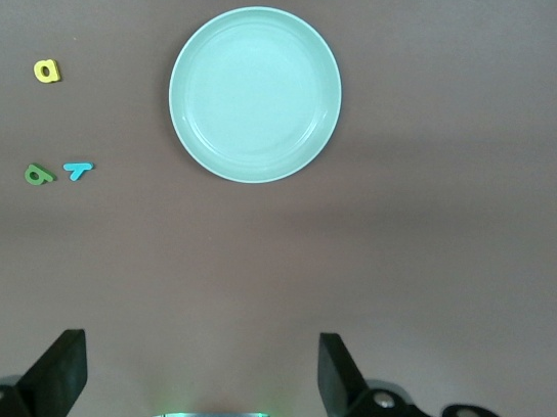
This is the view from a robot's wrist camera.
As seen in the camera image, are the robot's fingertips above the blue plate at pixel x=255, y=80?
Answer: no
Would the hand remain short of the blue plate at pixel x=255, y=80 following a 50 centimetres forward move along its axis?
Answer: no
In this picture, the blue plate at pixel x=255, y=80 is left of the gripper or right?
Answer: right
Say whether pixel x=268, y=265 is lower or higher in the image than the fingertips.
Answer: higher
